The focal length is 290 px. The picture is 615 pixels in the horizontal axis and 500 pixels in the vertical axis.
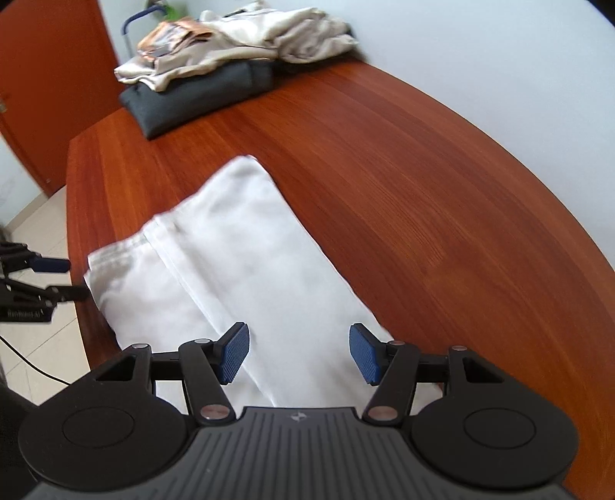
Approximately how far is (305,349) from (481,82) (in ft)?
1.715

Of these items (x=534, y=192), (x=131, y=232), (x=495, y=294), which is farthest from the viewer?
(x=534, y=192)

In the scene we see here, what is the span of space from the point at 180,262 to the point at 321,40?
550 millimetres

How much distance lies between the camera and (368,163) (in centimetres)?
37.8

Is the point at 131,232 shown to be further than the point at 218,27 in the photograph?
No

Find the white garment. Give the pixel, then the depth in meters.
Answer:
[246,254], 0.293 meters

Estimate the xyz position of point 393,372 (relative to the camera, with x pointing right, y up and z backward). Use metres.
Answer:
(0.024, -0.031, -0.074)

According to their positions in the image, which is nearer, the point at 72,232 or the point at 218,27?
the point at 72,232

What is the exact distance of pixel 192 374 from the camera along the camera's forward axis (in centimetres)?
7.0

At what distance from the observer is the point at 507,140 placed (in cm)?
39.2

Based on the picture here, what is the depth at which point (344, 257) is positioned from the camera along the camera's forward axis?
0.307 meters

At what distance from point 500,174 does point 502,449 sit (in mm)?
476

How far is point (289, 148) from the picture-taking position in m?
0.393

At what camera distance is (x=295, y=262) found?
28.7 cm

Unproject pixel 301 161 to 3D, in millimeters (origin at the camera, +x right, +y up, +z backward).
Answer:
(-10, 142, -379)

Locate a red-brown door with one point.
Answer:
(50, 85)

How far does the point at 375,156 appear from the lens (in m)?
0.385

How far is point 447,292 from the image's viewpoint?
28.7cm

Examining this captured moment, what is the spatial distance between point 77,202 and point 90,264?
0.178m
